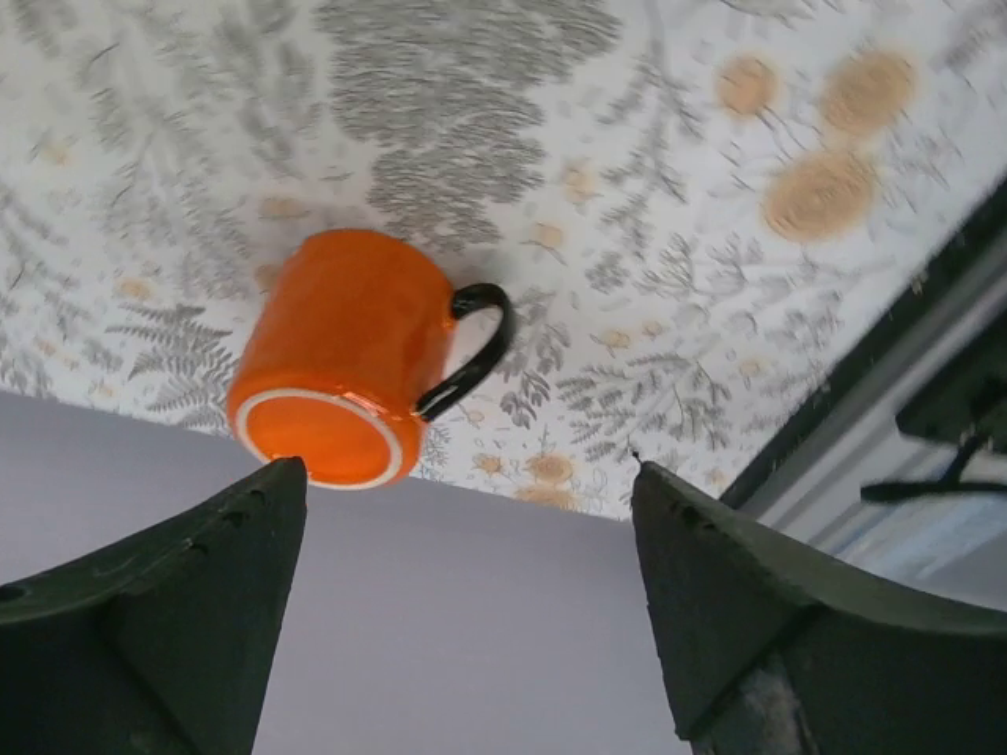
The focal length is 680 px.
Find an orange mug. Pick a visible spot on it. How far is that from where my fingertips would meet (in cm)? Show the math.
Where the fingertips would meet: at (465, 470), depth: about 14.9 cm
Orange mug: at (356, 354), depth: about 25.9 cm
Ahead = object depth - fingertip depth = 25.9 - 14.9 = 11.0 cm
Right of the fingertips: about -4.3 cm
Down from the fingertips: about -3.0 cm
Distance = sqrt(ahead^2 + right^2 + down^2) = sqrt(11.0^2 + (-4.3)^2 + (-3.0)^2) = 12.2 cm
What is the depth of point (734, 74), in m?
0.227
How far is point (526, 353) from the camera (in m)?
0.345
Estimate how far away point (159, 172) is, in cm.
29.1
